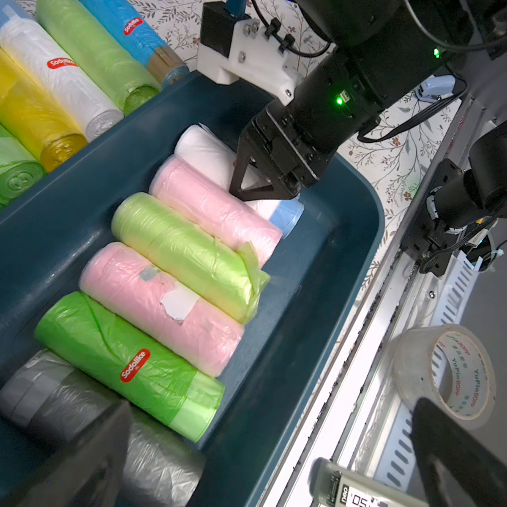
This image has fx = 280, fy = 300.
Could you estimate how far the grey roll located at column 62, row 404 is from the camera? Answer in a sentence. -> Relative to the camera, the grey roll located at column 62, row 404 sits at a depth of 7.7 in.
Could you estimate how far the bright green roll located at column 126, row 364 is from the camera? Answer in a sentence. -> Relative to the camera, the bright green roll located at column 126, row 364 sits at a depth of 8.3 in.
